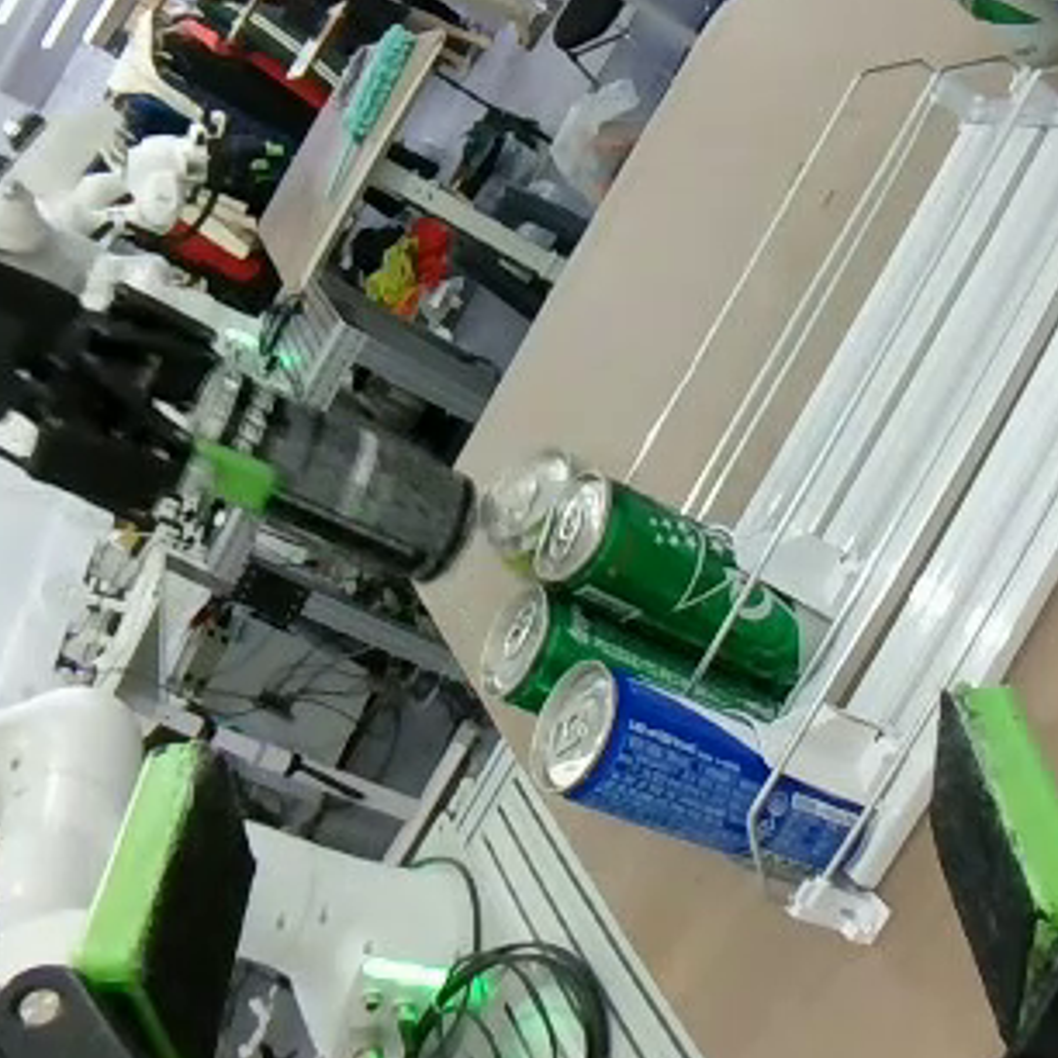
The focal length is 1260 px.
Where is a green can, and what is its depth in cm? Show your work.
Pixel: (644, 565)
Edges: (657, 635), (710, 531)
Apparent size = sqrt((710 - 657)**2 + (635 - 531)**2) = 117 px
Actual size ~ 4.9 cm
Depth = focal length * actual size / apparent size = 1260 * 4.9 / 117 = 52.8 cm
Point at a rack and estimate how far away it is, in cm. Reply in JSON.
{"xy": [959, 382], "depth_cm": 57.2}
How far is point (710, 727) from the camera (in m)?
0.450
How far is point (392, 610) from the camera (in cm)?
294.1
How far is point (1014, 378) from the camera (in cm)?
54.1
